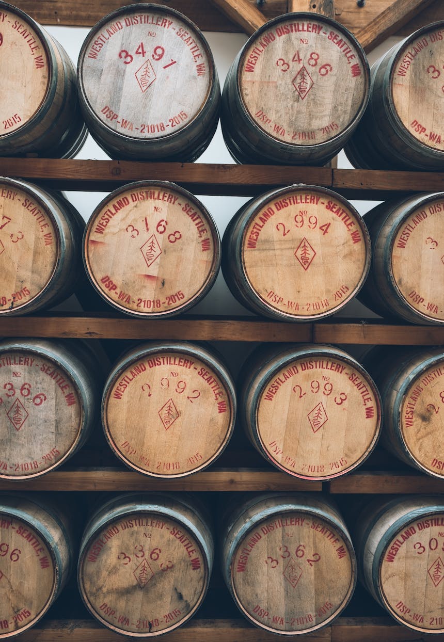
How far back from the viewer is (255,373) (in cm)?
225

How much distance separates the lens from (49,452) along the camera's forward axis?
2078mm

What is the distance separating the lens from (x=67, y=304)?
9.97 feet

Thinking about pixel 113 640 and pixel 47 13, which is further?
pixel 47 13

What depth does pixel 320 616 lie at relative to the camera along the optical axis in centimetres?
213

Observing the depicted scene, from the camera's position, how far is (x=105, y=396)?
6.70ft

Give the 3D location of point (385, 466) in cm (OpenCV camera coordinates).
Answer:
(101, 90, 249)

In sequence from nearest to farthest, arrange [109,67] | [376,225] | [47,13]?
[109,67], [376,225], [47,13]

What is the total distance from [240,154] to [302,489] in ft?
6.43

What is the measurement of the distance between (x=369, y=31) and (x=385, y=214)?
5.66ft

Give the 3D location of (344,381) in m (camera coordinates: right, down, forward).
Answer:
(0.64, 0.32, 2.09)

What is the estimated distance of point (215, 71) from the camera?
2027 millimetres

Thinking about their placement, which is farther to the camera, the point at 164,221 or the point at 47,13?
the point at 47,13

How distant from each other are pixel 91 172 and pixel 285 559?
231 cm

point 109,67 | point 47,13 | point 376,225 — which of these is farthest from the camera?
point 47,13

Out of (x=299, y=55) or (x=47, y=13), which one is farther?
(x=47, y=13)

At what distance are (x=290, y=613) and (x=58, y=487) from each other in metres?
1.41

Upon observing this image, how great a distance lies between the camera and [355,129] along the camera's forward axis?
7.39 feet

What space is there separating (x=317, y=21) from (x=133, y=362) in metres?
1.92

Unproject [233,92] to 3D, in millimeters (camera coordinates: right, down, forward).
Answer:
(59, -1157, 2027)

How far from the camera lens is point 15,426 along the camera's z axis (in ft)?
6.69

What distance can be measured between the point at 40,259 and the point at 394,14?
122 inches

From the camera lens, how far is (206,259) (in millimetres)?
2033
